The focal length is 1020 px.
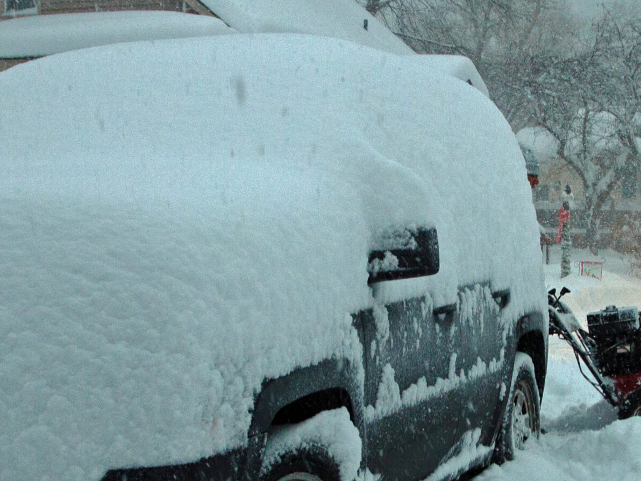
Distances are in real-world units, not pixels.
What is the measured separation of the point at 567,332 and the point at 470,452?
214cm

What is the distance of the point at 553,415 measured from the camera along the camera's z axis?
746 centimetres

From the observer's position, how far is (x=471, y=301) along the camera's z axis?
4430 millimetres

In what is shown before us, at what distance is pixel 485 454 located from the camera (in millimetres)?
5010

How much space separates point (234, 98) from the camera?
12.7 ft

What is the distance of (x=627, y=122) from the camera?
2529 centimetres

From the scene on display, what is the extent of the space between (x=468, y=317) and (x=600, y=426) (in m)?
3.24

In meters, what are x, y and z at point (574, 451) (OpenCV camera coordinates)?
(1.45, 1.21, 5.68)

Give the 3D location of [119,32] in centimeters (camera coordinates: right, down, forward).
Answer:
(-322, -336, 1698)

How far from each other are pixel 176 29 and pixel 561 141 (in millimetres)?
12667

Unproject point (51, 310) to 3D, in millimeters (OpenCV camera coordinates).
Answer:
(-645, 171, 2542)

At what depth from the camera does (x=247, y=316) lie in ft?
8.81

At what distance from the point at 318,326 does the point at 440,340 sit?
1.15 metres

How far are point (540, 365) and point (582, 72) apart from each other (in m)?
20.9

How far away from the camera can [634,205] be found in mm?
35506

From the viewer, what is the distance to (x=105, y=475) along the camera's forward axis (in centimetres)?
246

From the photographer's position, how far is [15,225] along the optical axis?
270cm

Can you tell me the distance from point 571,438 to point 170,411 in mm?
3988
